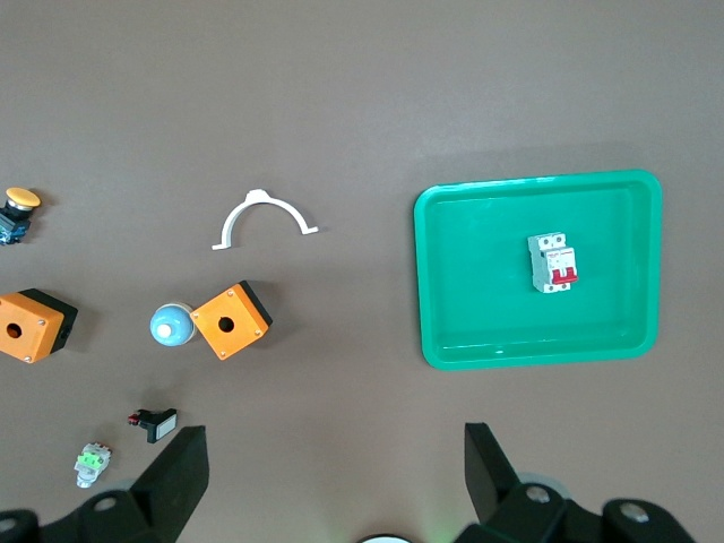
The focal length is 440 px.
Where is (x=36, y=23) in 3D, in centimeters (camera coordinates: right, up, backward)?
(-44.6, 34.0, -59.2)

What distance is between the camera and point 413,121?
1.975ft

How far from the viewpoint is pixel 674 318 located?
63.9cm

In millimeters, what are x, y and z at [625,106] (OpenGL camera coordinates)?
(355, 227, -591)

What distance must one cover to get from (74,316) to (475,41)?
0.703m

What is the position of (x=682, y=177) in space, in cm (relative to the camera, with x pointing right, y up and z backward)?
(44.3, 13.4, -60.4)

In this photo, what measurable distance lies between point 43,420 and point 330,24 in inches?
29.41

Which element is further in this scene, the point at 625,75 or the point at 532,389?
the point at 532,389

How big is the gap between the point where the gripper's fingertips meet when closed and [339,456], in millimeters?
576

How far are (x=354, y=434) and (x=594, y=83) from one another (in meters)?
0.614

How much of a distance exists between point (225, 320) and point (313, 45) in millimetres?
392

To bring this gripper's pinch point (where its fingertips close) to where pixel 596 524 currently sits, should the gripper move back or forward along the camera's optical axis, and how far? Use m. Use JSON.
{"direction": "back", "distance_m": 0.064}

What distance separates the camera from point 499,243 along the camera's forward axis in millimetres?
628

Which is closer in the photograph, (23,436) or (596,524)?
(596,524)

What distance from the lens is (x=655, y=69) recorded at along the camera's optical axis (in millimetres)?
582

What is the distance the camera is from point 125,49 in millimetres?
595

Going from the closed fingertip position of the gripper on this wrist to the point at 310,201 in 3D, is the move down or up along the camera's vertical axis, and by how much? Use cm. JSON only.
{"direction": "up", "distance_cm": 16.1}

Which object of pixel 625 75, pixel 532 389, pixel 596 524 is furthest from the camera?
pixel 532 389

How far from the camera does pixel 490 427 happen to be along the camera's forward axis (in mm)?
676

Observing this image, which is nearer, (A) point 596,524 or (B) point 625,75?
(A) point 596,524

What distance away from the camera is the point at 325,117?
604mm

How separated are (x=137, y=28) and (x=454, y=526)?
0.882 m

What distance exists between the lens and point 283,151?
0.613 m

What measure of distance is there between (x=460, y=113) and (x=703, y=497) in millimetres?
706

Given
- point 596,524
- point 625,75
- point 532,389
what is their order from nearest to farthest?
point 596,524 < point 625,75 < point 532,389

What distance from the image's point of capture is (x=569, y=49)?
0.580 m

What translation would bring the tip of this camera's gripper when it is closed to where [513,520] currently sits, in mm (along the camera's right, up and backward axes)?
(43, 6, 69)
